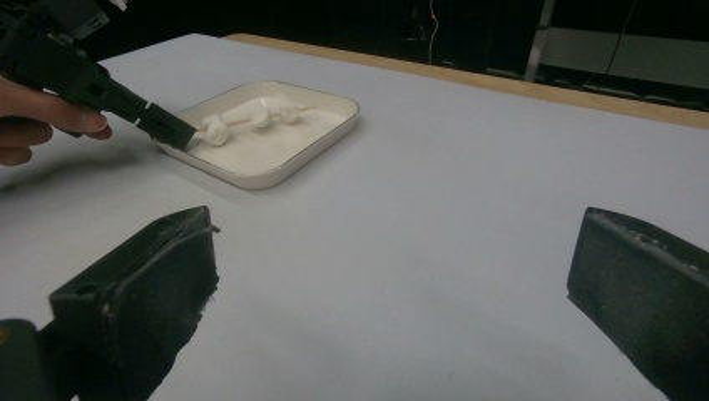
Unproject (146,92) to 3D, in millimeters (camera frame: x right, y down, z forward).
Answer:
(-252, -130, 438)

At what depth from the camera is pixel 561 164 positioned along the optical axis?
28.5 centimetres

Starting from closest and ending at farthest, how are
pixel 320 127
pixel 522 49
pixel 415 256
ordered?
pixel 415 256
pixel 320 127
pixel 522 49

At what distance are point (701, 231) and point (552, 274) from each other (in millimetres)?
108

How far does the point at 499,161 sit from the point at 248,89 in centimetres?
27.0

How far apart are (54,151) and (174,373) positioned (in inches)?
11.19

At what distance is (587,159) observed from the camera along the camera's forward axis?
11.39 inches

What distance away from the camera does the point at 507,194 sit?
259 mm

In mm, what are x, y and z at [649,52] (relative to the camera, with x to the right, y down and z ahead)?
(1089, -544, 1329)

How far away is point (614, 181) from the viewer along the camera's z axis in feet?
0.869

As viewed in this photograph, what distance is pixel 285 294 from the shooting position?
0.198m

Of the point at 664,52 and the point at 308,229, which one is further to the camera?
the point at 664,52

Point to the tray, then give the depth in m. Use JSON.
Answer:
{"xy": [335, 104], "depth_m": 0.361}

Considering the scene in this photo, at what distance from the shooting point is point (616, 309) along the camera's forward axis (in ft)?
0.250

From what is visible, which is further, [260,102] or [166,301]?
[260,102]

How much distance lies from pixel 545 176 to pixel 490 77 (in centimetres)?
26.1

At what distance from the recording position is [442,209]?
249mm

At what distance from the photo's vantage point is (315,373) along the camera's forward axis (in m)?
0.164
